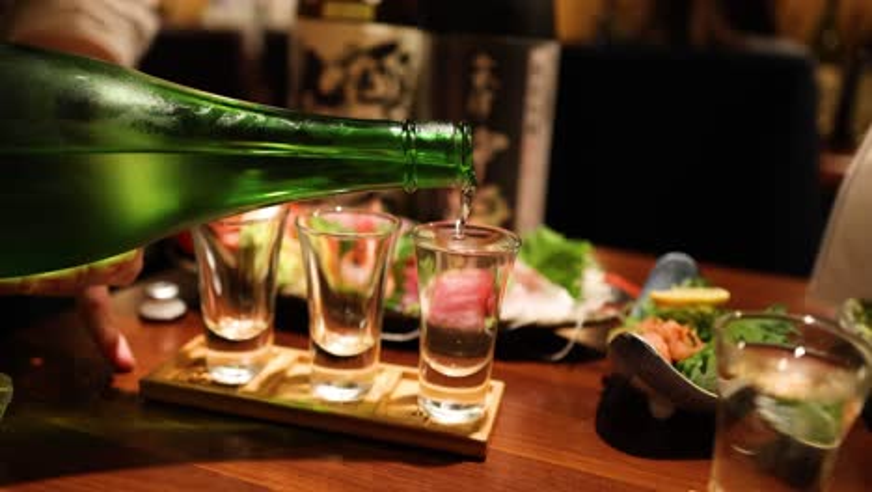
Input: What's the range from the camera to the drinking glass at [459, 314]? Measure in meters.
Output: Around 0.651 meters.
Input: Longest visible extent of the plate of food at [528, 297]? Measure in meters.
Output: It's 0.244 meters long.
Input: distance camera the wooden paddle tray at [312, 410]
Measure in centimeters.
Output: Depth: 67.0 centimeters.
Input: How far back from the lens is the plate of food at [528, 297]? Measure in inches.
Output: Maybe 32.0 inches.
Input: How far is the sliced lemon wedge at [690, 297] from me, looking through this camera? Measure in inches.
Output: 29.8 inches from the camera.
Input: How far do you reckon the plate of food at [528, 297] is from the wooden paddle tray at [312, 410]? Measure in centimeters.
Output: They're about 20.3 centimeters apart.
